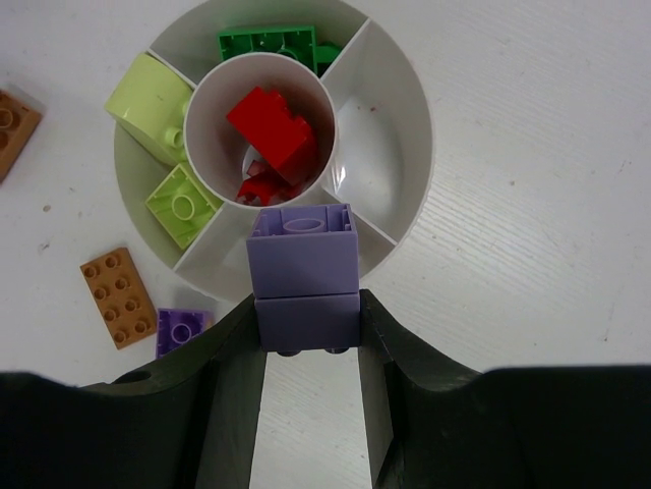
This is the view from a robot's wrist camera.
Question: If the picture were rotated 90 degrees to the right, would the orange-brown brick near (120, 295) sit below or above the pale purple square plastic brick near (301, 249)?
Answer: above

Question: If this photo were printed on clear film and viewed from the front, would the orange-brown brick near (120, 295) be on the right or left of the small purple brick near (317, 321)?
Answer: left

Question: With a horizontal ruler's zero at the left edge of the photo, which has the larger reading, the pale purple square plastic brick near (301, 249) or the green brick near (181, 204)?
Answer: the pale purple square plastic brick

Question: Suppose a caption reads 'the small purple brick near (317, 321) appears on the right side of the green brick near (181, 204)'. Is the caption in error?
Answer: no

